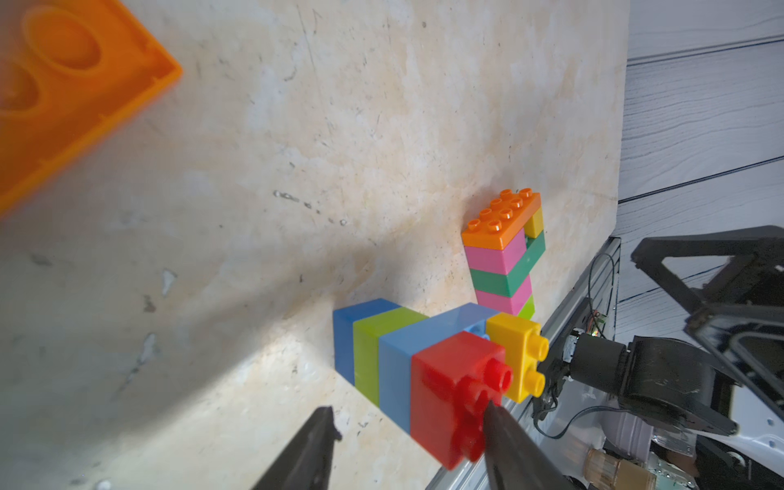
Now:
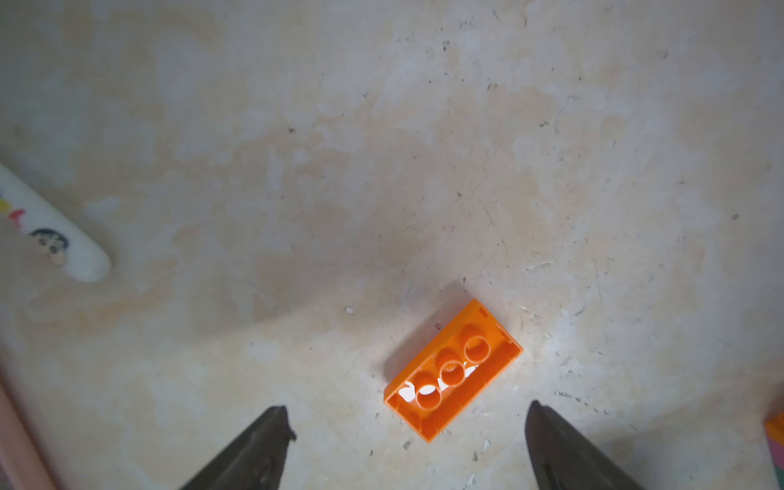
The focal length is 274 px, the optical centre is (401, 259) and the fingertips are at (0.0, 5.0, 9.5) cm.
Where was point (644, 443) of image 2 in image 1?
[384, 258]
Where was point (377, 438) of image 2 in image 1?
out of view
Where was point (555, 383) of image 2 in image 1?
[274, 180]
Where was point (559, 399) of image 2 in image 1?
[282, 204]
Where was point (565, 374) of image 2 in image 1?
[287, 168]
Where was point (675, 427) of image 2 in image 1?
[406, 239]
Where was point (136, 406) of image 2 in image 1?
out of view
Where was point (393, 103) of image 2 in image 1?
out of view
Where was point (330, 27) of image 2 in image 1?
out of view
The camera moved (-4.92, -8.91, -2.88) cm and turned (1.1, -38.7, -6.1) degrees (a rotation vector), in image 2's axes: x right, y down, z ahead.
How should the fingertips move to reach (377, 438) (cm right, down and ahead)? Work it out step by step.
Match in image 1: out of view, so can't triangulate
Depth ≈ 14.5 cm
Right of the camera ≈ -1.3 cm
Down from the camera ≈ 8.8 cm
Offset = (right, down, depth) − fingertips = (-1.3, 8.8, 14.5) − (0.0, 5.0, 9.5) = (-1.3, 3.8, 5.0) cm
If I closed now, would that point be between the fingertips? no
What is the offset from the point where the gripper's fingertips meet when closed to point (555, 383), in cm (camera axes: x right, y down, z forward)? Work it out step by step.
Match in image 1: (274, 180)
Lens distortion: small
Corrected for the turn = (274, 180) rotated by (-1.1, 38.7, 6.1) degrees = (477, 188)
Shift in y = 188 − 383 = -195 px
Pixels from centre = 188 − 259 = -71 px
Depth = (focal length × move down − pixels from centre × move ahead) ÷ shift = (274 × (-8.91) − (-71) × (-2.88)) ÷ (-195) = (-2441.34 − 204.48) ÷ (-195) = -2645.82 ÷ (-195) = 13.6 cm
Right of the camera ≈ 7.7 cm
Down from the camera ≈ 5.7 cm
Offset = (right, down, depth) − fingertips = (7.7, 5.7, 13.6) − (0.0, 5.0, 9.5) = (7.7, 0.7, 4.1) cm
If I closed now, would that point be between the fingertips? no
